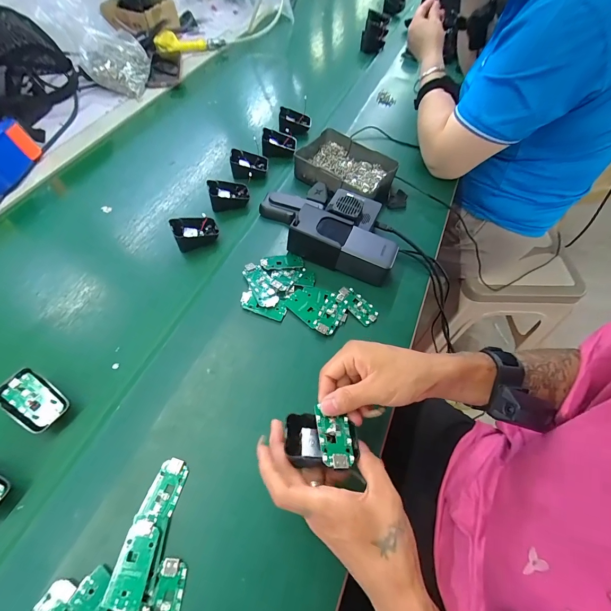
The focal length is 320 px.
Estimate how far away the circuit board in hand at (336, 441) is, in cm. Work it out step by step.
Edges: (318, 404), (329, 468)
Physical span ≈ 6.0 cm
Apparent span = √((329 − 318)² + (468 − 404)²) = 65 px
Distance = focal length × physical span / apparent span = 320 × 6.0 / 65 = 29.5 cm
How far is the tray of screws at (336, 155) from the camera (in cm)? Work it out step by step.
Edges: (294, 153), (391, 187)
Physical span ≈ 18.8 cm
Apparent span = √((391 − 294)² + (187 − 153)²) = 103 px
Distance = focal length × physical span / apparent span = 320 × 18.8 / 103 = 58.4 cm
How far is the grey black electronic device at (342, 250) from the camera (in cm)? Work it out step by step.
Edges: (290, 224), (392, 267)
Physical span ≈ 16.5 cm
Apparent span = √((392 − 290)² + (267 − 224)²) = 111 px
Distance = focal length × physical span / apparent span = 320 × 16.5 / 111 = 47.6 cm
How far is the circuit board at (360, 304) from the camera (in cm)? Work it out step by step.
Edges: (339, 289), (375, 321)
Physical span ≈ 6.9 cm
Apparent span = √((375 − 339)² + (321 − 289)²) = 48 px
Distance = focal length × physical span / apparent span = 320 × 6.9 / 48 = 46.0 cm
